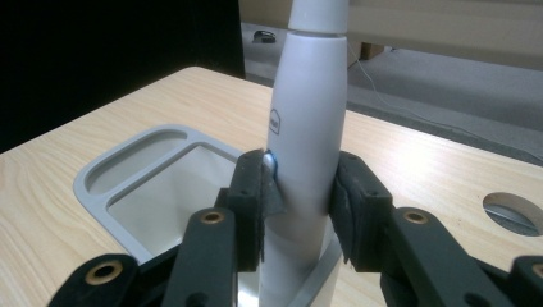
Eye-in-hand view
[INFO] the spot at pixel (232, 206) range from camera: 75 millimetres.
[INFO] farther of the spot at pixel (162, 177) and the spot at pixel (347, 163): The spot at pixel (162, 177).
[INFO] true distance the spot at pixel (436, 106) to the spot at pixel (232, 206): 1611 millimetres.
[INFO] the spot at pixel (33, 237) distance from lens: 265 millimetres.
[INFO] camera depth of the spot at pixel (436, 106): 1414 millimetres.
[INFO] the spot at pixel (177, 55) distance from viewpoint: 1016 millimetres.
